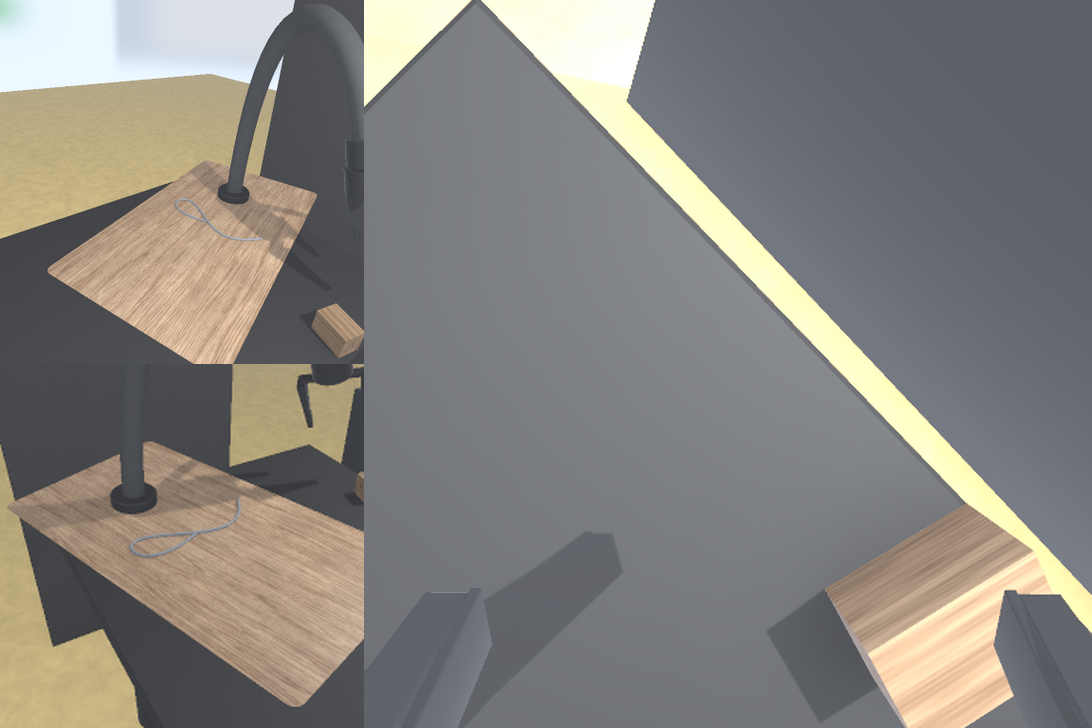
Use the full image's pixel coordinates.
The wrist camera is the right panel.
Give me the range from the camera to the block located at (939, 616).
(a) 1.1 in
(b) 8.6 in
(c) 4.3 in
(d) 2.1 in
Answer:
b
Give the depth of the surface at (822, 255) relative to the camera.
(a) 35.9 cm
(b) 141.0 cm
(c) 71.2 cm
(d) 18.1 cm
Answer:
c
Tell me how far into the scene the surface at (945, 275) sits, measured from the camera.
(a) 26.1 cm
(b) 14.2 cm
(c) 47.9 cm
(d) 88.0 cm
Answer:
c
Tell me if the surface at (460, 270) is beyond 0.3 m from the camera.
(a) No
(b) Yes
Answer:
a
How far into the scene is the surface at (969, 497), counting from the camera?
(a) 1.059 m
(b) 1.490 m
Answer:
a
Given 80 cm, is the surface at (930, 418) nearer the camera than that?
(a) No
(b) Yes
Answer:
a
